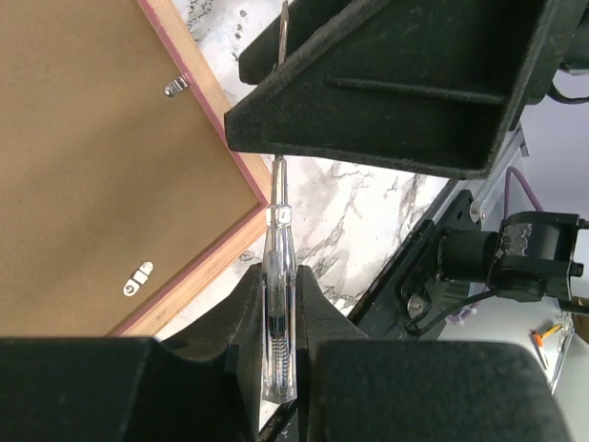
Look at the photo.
From the lens, the point at column 54, row 181 is about 20.1 cm away.
The real-world distance between the point at column 96, row 235 and the point at column 54, row 181 is approximately 3.6 cm.
The point at column 365, row 263 appears at a camera distance of 38.1 cm.
In camera coordinates, the point at column 259, row 166 has a depth of 27.3 cm.
The depth of the point at column 79, row 271 is 20.8 cm.
The camera is separated from the point at column 96, row 235 by 21.4 cm.
